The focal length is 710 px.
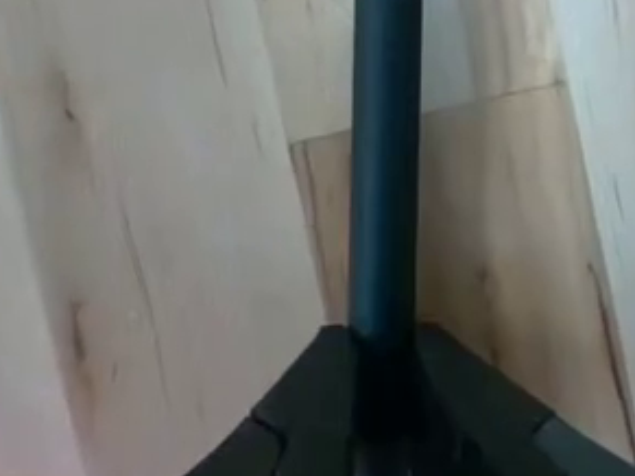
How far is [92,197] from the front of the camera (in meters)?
0.10

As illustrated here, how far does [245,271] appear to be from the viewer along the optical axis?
0.10 meters

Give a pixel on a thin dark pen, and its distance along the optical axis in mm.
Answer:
(378, 147), 90 mm

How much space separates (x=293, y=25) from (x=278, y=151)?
0.058ft

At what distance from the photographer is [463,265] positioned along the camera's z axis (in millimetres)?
99

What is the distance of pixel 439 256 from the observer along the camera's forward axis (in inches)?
3.91

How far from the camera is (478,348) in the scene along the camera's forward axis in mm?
100

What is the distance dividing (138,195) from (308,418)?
0.147ft

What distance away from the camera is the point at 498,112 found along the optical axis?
0.319ft

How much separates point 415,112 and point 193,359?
0.05 metres

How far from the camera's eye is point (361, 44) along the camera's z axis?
0.09 m

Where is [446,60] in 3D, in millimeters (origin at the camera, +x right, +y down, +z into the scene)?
(18, -24, 97)

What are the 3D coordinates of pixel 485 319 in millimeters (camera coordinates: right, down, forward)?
(24, 12, 100)

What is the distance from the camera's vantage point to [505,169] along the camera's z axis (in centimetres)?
9.8
